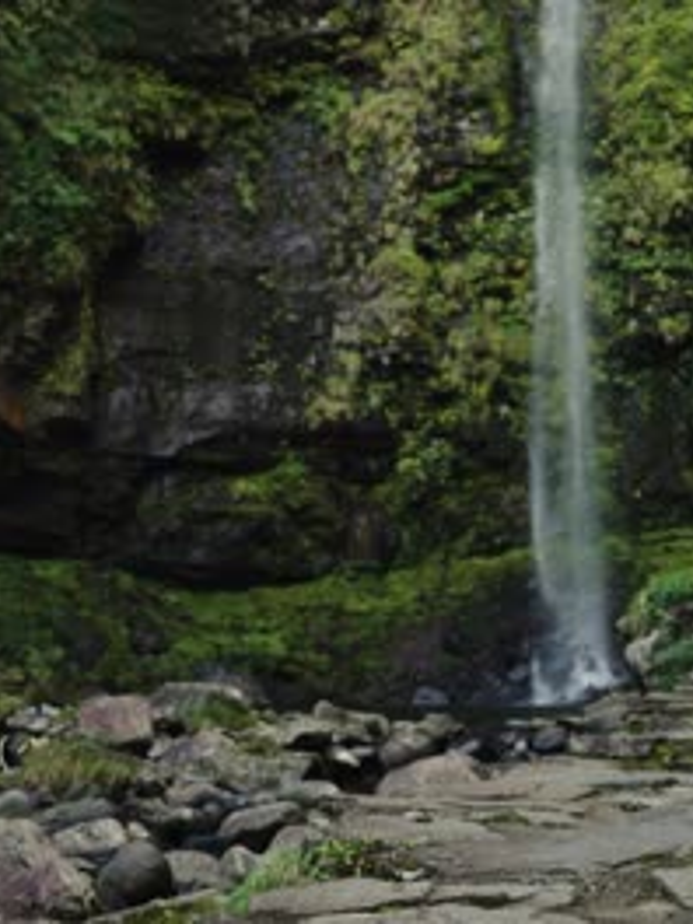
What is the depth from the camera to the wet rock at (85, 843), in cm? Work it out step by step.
Edge pixels: (57, 847), (128, 831)
True size across the view ≈ 37.2 cm
Size in pixels = √((128 - 57)² + (847 - 831)²) = 73 px
Focal length ≈ 1300 px
Depth = focal length × true size / size in pixels = 1300 × 37.2 / 73 = 662.5 cm
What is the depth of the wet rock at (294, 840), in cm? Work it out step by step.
Edge pixels: (267, 846), (324, 834)
True size across the view ≈ 26.8 cm
Size in pixels = √((324 - 267)² + (846 - 834)²) = 58 px
Depth = focal length × true size / size in pixels = 1300 × 26.8 / 58 = 600.7 cm
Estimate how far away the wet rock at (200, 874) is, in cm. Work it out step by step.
Edge pixels: (170, 871), (224, 872)
True size across the view ≈ 22.8 cm
Size in pixels = √((224 - 170)² + (872 - 871)²) = 54 px
Depth = focal length × true size / size in pixels = 1300 × 22.8 / 54 = 548.9 cm
